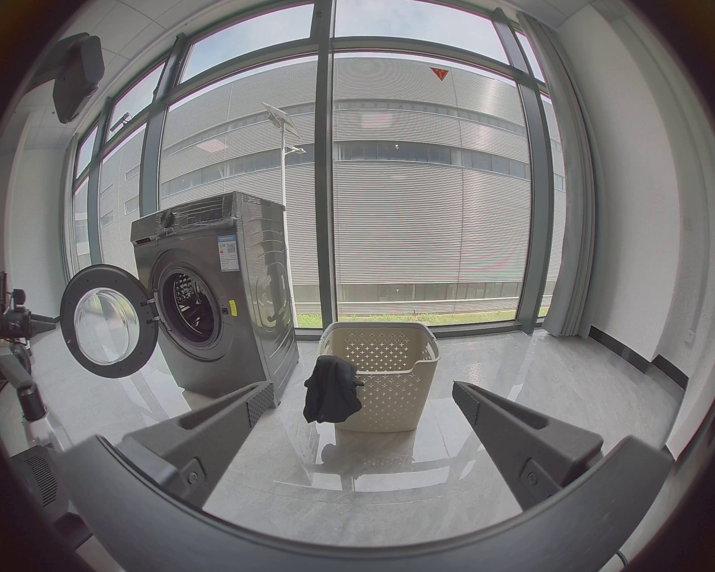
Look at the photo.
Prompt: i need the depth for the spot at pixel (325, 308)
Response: 1.109 metres.

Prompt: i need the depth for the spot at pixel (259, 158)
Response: 1.009 metres.

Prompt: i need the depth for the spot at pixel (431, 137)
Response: 0.911 metres.

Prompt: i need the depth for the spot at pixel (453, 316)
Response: 1.264 metres.

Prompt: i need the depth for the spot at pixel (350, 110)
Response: 0.862 metres.

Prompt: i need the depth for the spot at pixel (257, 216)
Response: 0.606 metres.

